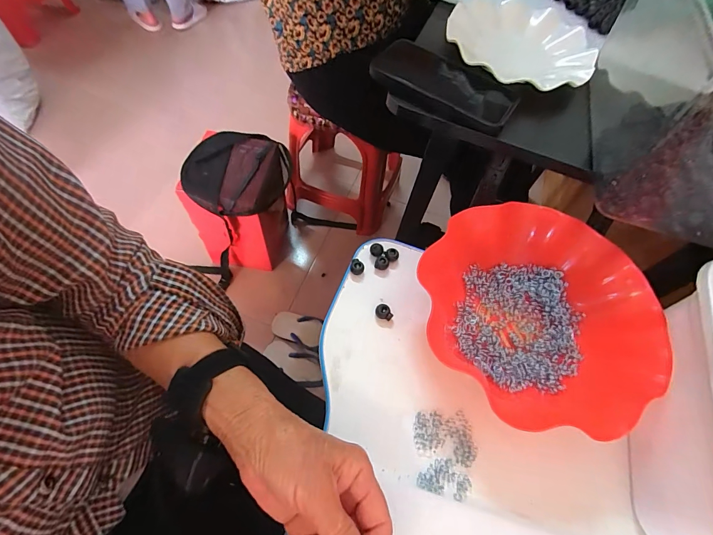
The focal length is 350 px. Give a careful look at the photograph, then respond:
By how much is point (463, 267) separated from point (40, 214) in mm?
365

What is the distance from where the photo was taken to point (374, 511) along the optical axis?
0.806 ft

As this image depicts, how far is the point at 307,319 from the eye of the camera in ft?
3.37

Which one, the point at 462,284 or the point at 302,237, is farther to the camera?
the point at 302,237

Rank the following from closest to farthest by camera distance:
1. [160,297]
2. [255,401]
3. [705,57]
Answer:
[255,401]
[160,297]
[705,57]

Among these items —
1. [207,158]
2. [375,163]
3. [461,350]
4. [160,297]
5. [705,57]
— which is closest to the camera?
[160,297]

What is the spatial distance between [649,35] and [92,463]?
2.647ft

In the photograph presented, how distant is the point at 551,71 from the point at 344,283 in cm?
36.9

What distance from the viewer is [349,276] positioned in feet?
1.30

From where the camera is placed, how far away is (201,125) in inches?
79.82

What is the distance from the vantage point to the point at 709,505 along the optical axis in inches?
10.23

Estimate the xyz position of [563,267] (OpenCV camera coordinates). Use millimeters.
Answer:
(231, 0, 393)

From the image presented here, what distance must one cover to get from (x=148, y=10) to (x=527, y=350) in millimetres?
2251

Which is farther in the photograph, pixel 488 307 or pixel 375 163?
pixel 375 163

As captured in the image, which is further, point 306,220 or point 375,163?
point 306,220

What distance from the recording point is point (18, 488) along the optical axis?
0.23 m

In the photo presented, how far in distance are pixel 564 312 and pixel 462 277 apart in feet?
0.37

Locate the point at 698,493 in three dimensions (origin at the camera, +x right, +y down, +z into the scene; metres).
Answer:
(0.262, 0.173, 0.269)

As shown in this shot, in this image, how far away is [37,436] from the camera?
9.52 inches

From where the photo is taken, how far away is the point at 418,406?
33.3cm

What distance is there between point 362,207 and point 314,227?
0.673 ft

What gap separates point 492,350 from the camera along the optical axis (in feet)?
1.18

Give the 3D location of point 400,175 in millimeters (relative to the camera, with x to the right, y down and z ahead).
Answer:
(164, -341, 1311)
